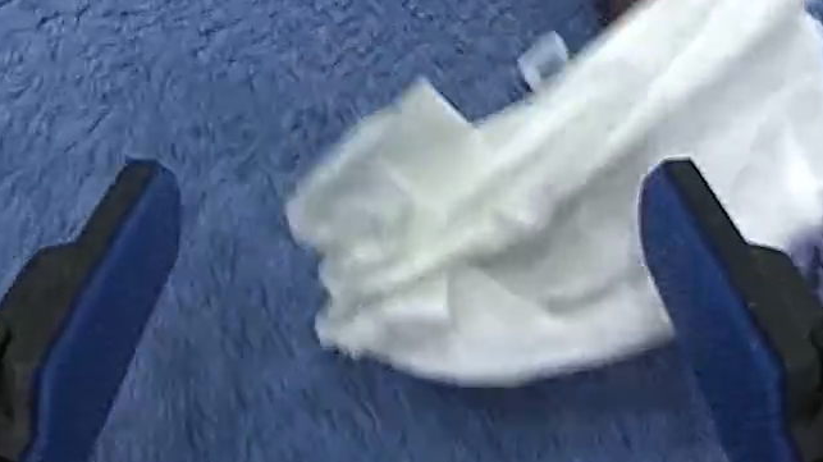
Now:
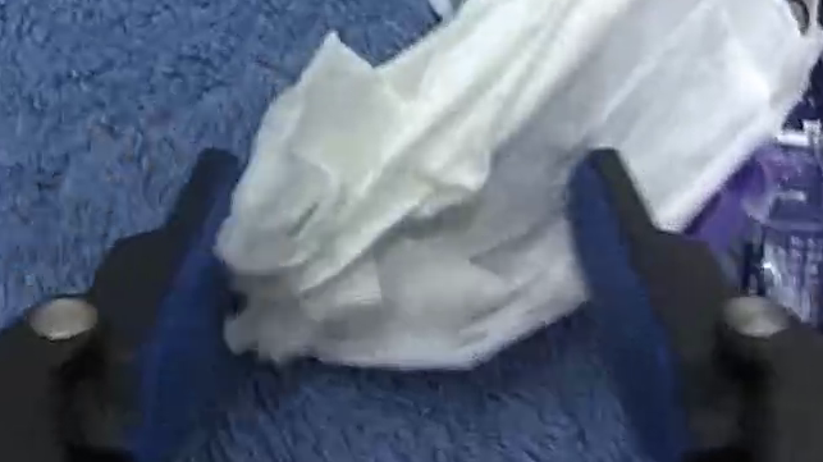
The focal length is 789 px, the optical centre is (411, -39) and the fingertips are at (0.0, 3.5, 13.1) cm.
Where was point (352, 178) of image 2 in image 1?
[428, 201]
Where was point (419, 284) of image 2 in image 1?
[482, 308]
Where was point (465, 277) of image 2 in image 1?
[524, 306]
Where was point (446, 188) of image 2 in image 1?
[511, 225]
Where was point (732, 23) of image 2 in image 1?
[790, 125]
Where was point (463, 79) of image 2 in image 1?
[536, 136]
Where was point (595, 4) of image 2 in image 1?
[664, 89]
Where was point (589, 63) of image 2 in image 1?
[653, 138]
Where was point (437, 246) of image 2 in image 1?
[500, 277]
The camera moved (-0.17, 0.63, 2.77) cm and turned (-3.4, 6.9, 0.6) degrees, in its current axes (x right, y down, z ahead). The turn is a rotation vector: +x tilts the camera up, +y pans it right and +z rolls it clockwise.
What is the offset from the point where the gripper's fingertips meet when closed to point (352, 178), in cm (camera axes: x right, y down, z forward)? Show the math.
Same point in image 1: (428, 201)
Lens distortion: too large to triangulate
Depth ≈ 11.2 cm
Right of the camera = (x - centre x) · depth / focal length = (352 - 411) · 11.2 / 789 = -0.8 cm
Down from the camera = (y - centre y) · depth / focal length = (178 - (-39)) · 11.2 / 789 = 3.1 cm
Offset = (right, down, depth) - fingertips = (-0.8, 3.1, 11.2) - (0.0, 3.5, 13.1) = (-0.8, -0.4, -1.9) cm
Is that point where the fingertips would close? yes
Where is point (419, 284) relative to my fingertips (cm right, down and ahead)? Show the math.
Same point in image 1: (482, 308)
Lens distortion: too large to triangulate
Depth ≈ 11.6 cm
Right of the camera ≈ 0.1 cm
Down from the camera ≈ 5.0 cm
Offset = (right, down, depth) - fingertips = (0.1, 5.0, 11.6) - (0.0, 3.5, 13.1) = (0.1, 1.5, -1.5) cm
Is that point where the fingertips would close? maybe
